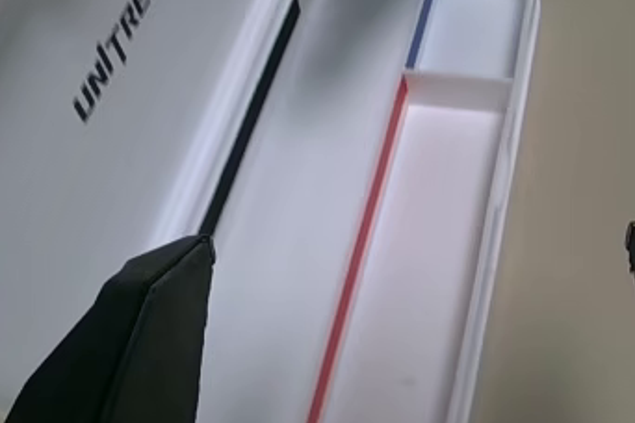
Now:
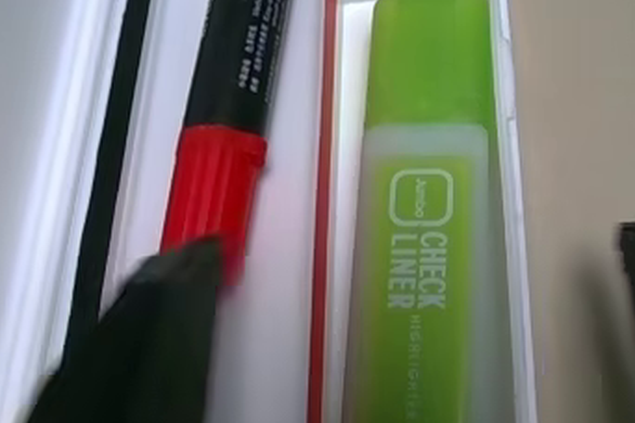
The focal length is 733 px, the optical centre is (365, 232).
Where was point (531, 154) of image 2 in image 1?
[511, 236]
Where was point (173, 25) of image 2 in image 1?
[287, 94]
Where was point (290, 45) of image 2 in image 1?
[364, 125]
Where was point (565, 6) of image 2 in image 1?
[561, 139]
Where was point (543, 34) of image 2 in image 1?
[540, 155]
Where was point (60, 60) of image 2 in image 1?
[209, 104]
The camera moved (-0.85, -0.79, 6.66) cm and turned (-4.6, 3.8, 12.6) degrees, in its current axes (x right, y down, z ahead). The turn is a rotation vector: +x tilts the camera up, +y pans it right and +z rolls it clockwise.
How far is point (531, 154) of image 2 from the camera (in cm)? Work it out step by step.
In image 1: (511, 236)
Lens distortion: small
Corrected for the turn = (511, 236) rotated by (4.6, -3.8, -12.6) degrees = (453, 151)
Parallax in x = 453 − 531 = -78 px
Pixels from centre = 453 − 365 = 88 px
Depth = (focal length × move right − pixels from centre × move ahead) / parallax = (733 × (-0.85) − 88 × 6.66) / (-78) = (-623.05 − 586.08) / (-78) = -1209.13 / (-78) = 15.5 cm
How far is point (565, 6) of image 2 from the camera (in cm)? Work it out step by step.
In image 1: (561, 139)
Lens distortion: small
Corrected for the turn = (561, 139) rotated by (4.6, -3.8, -12.6) degrees = (481, 45)
Parallax in x = 481 − 565 = -84 px
Pixels from centre = 481 − 365 = 116 px
Depth = (focal length × move right − pixels from centre × move ahead) / parallax = (733 × (-0.85) − 116 × 6.66) / (-84) = (-623.05 − 772.56) / (-84) = -1395.61 / (-84) = 16.6 cm
